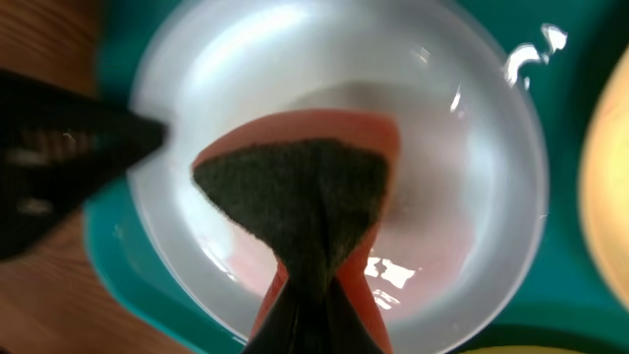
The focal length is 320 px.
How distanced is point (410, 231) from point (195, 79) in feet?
0.424

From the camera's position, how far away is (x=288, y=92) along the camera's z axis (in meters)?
0.148

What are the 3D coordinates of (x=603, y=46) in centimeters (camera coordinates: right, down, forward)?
(10.2, -4.5, 11.0)

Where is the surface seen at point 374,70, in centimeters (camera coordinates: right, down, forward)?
(2.7, -4.4, 13.4)

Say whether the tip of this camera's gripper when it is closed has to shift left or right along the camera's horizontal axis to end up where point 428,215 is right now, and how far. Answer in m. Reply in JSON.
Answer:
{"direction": "right", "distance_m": 0.053}

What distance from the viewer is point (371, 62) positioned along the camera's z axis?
0.437 ft

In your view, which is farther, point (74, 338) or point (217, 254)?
point (74, 338)

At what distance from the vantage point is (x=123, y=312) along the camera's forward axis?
243 millimetres

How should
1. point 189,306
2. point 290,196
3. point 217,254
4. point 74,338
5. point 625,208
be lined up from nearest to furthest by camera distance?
point 290,196 → point 625,208 → point 217,254 → point 189,306 → point 74,338

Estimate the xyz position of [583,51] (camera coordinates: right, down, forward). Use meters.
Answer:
(0.097, -0.044, 0.113)

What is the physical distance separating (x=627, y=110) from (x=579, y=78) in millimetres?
21

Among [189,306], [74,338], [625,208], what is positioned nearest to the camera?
[625,208]

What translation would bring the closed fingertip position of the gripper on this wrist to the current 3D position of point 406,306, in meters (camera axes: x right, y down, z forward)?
(0.049, 0.032, 0.067)

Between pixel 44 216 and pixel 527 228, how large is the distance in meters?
0.194

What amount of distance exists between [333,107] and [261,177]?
7.6 cm

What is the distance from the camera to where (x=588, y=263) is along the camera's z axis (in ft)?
0.433

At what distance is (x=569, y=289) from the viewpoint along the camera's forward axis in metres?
0.137

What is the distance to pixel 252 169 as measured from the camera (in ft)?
0.251

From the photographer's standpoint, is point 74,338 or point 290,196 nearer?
point 290,196

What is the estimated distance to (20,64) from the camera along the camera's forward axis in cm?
20.2

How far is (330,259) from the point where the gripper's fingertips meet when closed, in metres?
0.023

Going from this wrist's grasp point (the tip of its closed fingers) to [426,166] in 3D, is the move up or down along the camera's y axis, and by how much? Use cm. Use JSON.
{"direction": "up", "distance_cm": 3.9}

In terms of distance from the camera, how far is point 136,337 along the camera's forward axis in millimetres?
247

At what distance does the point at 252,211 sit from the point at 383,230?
9.1cm

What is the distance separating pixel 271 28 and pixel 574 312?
183 mm

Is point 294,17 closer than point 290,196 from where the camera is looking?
No

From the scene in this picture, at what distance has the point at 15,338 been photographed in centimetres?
30.3
